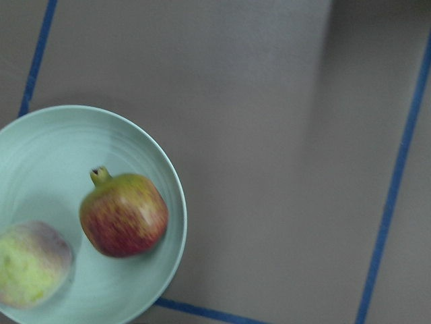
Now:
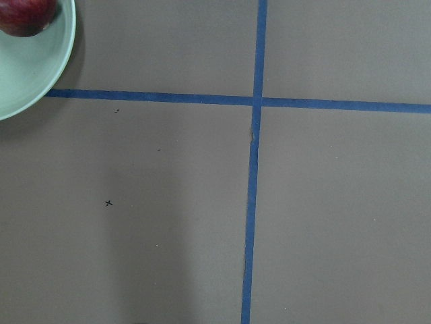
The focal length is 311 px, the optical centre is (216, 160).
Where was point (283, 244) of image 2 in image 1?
out of view
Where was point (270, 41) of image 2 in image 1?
[381, 289]
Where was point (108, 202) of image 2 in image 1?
out of view
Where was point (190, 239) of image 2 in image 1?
out of view
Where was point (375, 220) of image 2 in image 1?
out of view
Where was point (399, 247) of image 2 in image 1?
out of view
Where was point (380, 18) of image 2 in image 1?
out of view
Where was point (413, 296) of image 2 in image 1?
out of view
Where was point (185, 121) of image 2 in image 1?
out of view
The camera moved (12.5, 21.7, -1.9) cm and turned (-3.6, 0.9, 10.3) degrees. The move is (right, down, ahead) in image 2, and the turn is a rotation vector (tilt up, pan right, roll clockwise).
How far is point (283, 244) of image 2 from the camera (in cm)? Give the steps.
In image 1: out of view, so can't triangulate
Estimated depth ~ 36.6 cm
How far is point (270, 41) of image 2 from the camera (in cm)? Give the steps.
In image 1: (381, 289)
Lens distortion: small
Without the rotation = (381, 289) rotated by (3.6, -0.9, -10.3) degrees = (390, 236)
Disparity in y = 236 - 41 = 195 px
Pixels from centre = 236 - 160 = 76 px
Depth = (focal length * move down - pixels from centre * move ahead) / disparity = (311 * 21.7 - 76 * (-1.9)) / 195 = (6748.7 - (-144.4)) / 195 = 6893.1 / 195 = 35.3 cm
